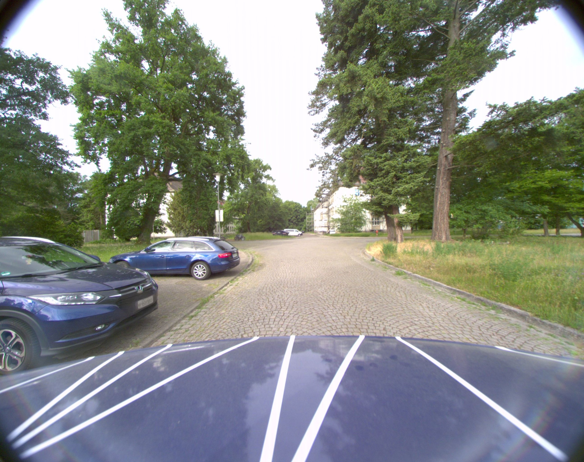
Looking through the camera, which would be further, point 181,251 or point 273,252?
point 273,252

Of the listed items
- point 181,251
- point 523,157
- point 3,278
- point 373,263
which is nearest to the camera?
point 3,278

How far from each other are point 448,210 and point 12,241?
35.6 metres

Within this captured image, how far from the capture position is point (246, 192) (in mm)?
55737

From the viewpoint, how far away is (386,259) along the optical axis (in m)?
9.33

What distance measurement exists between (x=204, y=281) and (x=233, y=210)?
51.9 metres

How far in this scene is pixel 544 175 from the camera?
16566 mm

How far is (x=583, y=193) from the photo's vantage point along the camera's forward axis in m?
18.5

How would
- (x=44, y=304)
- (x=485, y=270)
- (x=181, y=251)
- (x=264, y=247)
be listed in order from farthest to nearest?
(x=264, y=247), (x=181, y=251), (x=485, y=270), (x=44, y=304)

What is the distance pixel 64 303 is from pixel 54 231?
25.8 metres

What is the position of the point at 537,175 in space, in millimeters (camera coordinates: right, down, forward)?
(21348, -5014, 17945)

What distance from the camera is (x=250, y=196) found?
5366 centimetres

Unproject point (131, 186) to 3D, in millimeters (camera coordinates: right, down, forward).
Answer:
(-15061, -4353, 19116)

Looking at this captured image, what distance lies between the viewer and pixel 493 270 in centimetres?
571

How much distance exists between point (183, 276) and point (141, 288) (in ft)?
12.1

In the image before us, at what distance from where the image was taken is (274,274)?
826 cm

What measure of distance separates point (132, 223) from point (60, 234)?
17.6 m

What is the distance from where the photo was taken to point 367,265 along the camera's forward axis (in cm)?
959

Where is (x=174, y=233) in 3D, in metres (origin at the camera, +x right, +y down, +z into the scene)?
(-28.63, 0.12, 49.66)

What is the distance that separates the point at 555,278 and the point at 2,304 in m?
9.92

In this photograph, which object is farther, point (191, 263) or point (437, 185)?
point (437, 185)

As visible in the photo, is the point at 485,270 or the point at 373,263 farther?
the point at 373,263

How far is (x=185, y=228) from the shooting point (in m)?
39.6
